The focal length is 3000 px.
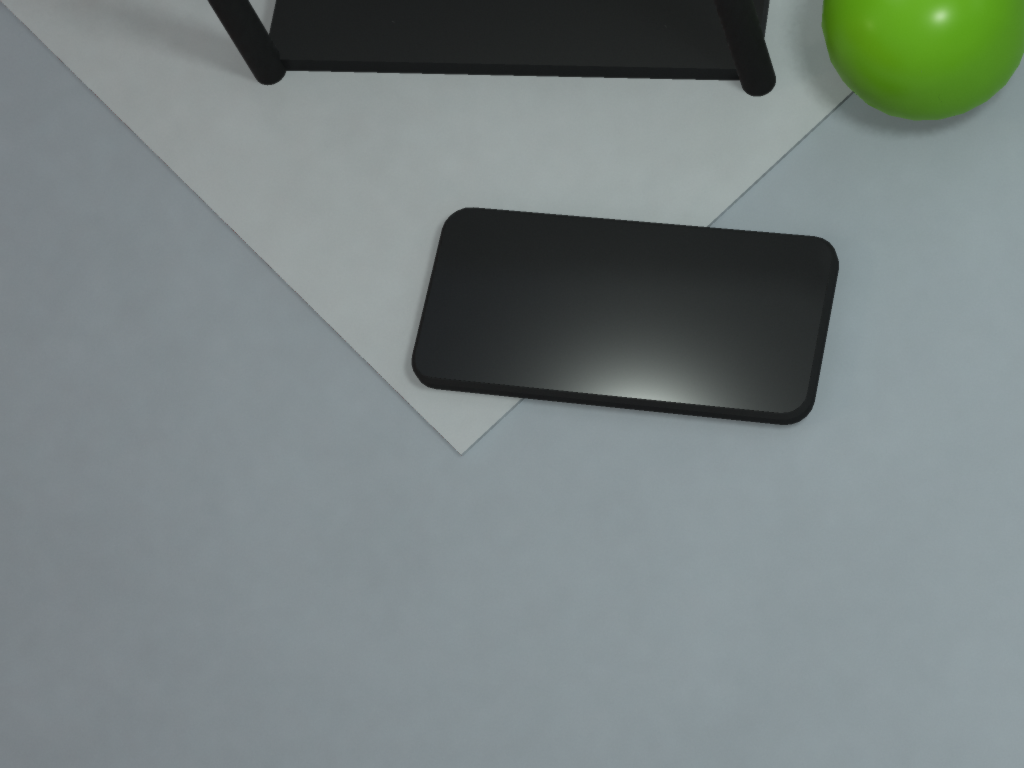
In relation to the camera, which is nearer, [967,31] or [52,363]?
[967,31]

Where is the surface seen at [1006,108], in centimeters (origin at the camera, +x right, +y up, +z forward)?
(18.8, 10.5, 114.3)

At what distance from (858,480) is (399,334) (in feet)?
0.624

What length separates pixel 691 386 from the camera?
1.115 metres

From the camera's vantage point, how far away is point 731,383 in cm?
111.2

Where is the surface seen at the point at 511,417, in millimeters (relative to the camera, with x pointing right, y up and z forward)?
(0, -13, 1138)

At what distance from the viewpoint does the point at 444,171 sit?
1.187m

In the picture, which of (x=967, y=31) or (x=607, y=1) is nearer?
(x=967, y=31)

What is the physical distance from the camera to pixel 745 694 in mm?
1072

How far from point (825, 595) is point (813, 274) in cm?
12.4

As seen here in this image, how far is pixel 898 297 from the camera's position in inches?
44.15

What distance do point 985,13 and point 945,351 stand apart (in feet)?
0.408

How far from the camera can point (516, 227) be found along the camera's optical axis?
115.9 cm

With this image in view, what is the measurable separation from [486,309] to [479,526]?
0.085 meters

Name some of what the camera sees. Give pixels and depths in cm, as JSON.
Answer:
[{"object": "phone", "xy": [627, 314], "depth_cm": 113.3}]

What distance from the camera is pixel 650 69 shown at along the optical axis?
1.175m

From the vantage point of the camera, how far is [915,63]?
1092mm
